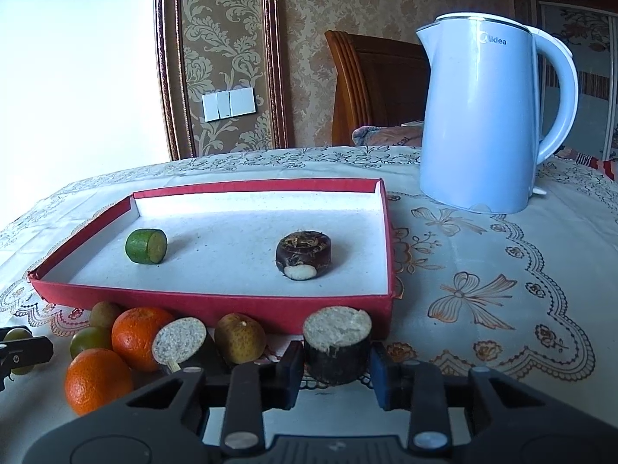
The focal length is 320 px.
1. Which of the pale blue electric kettle or the dark-skinned pale-topped cane stub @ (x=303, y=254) survives longer if the picture is cropped upward from its bottom?
The pale blue electric kettle
2. An arm moving in from the image's right side grabs the first object it reaches horizontally. Which is it, the pale blue electric kettle or the dark-skinned pale-topped cane stub?
The pale blue electric kettle
3. Suppose the gripper picks items starting from the bottom of the frame and working up. Which of the pale blue electric kettle or the dark-skinned pale-topped cane stub does it pick first?
The dark-skinned pale-topped cane stub
4. If the pale blue electric kettle were slid sideways to the nearer side edge of the photo, which edge would it reach, left or right?
Right
